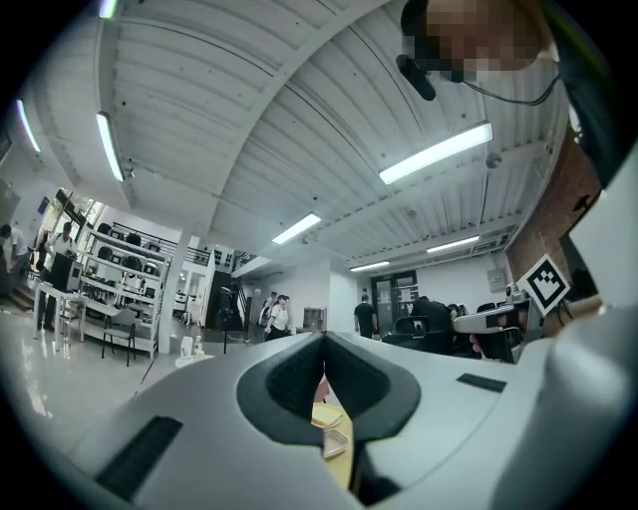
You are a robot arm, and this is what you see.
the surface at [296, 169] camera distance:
1.81 meters
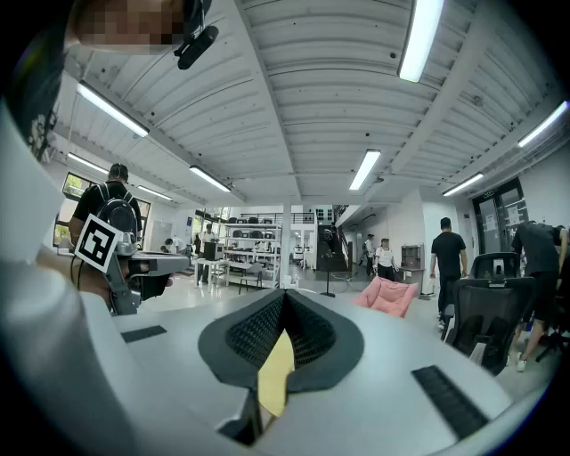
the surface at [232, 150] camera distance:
2.29 meters
